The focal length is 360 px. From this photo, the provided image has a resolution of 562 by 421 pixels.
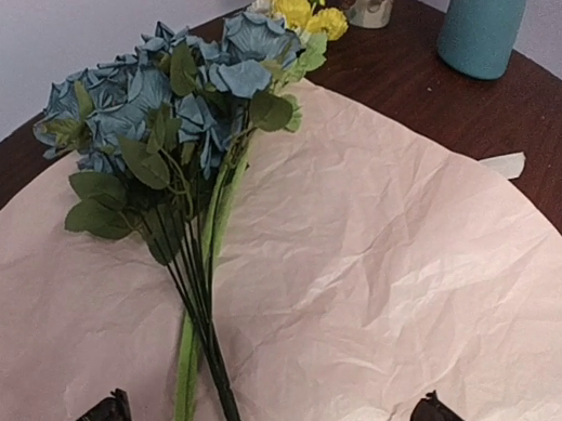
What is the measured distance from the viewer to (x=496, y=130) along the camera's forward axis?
34.8 cm

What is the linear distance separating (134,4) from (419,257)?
1.450ft

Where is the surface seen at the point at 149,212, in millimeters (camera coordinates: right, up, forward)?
(-98, -1, 260)

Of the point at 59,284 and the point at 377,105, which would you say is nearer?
the point at 59,284

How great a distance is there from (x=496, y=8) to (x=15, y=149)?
57.1cm

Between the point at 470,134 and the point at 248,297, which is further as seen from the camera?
the point at 470,134

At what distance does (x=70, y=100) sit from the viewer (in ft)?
0.870

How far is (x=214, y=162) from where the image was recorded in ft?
0.945

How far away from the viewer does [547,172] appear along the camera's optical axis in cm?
31.6

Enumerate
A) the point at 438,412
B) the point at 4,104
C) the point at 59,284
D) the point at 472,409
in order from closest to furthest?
the point at 438,412, the point at 472,409, the point at 59,284, the point at 4,104

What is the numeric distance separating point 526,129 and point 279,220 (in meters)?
0.314

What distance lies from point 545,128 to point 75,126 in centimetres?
50.2

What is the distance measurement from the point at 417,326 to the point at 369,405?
0.206ft

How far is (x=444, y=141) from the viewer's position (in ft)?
1.097

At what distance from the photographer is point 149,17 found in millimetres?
424

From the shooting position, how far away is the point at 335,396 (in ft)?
0.653

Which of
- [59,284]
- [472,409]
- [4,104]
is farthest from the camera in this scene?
[4,104]

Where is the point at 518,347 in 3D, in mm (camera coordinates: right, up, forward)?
(168, -93, 206)

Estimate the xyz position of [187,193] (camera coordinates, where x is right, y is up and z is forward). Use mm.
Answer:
(-63, 12, 240)

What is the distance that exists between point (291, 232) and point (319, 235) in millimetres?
21

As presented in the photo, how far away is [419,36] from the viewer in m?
0.461

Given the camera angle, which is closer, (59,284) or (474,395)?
(474,395)

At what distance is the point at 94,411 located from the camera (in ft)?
0.241
